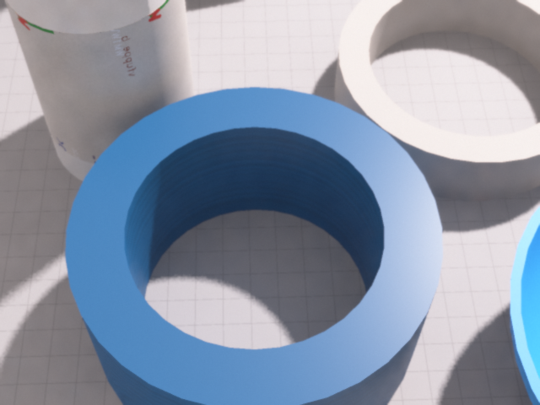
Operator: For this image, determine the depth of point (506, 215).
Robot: ~30.7 centimetres
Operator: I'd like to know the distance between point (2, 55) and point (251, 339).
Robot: ~16.5 centimetres
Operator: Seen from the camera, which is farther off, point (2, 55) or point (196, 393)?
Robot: point (2, 55)
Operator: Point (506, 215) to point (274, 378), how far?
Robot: ~12.8 centimetres
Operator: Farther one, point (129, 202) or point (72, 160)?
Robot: point (72, 160)
